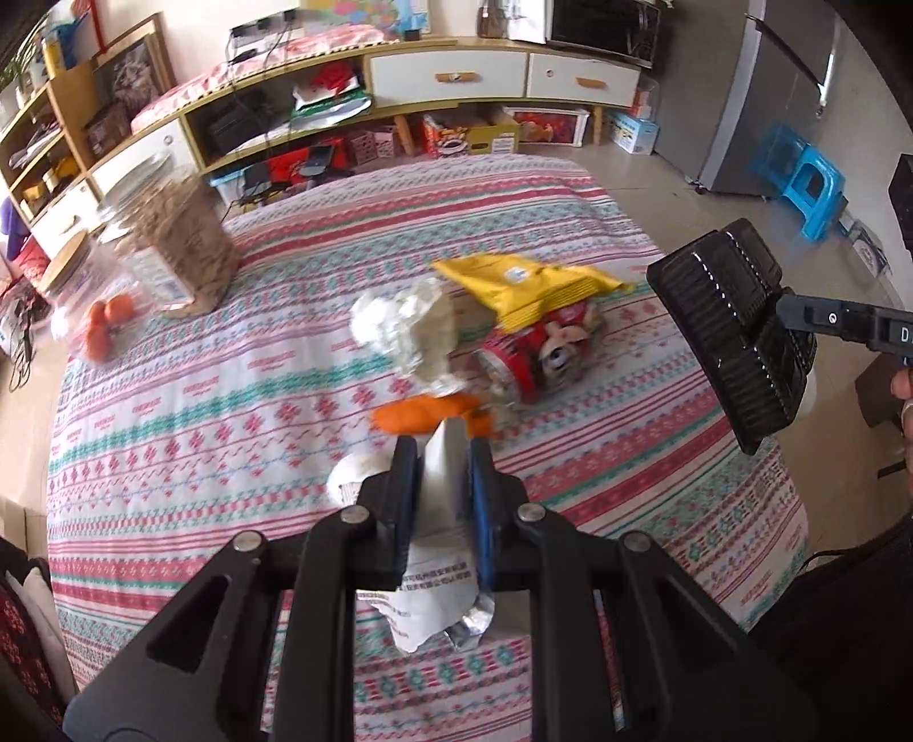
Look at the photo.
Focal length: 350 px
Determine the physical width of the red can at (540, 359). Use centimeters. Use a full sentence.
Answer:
Width-wise, the red can at (540, 359) comes in at 4.4 cm.
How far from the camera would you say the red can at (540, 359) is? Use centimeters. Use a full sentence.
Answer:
Relative to the camera, the red can at (540, 359) sits at a depth of 20.5 cm.
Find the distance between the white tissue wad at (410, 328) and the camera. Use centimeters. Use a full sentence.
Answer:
From where the picture was taken, the white tissue wad at (410, 328) is about 20.6 cm away.
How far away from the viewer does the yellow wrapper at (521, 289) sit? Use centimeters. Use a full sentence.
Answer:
The distance from the camera to the yellow wrapper at (521, 289) is 21.3 cm.
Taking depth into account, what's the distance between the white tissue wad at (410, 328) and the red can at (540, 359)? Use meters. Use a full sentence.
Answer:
The distance from the white tissue wad at (410, 328) to the red can at (540, 359) is 0.080 m.
